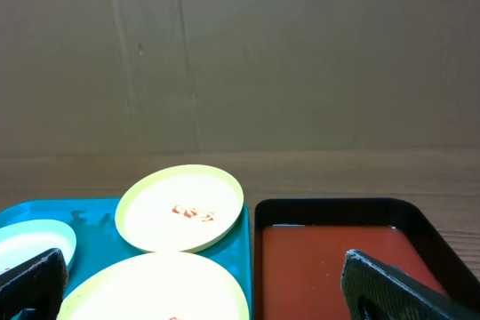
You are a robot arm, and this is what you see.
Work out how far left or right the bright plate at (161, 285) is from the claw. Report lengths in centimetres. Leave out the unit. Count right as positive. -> -4.6
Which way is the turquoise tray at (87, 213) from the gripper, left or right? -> left
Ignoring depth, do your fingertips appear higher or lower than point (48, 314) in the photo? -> higher
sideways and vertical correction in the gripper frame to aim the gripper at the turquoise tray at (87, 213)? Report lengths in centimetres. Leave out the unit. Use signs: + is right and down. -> (-19.1, 20.7)
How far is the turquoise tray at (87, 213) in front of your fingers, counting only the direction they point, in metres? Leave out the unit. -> 0.318
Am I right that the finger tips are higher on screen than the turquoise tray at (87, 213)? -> no
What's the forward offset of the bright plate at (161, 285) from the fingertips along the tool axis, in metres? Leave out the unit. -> 0.153
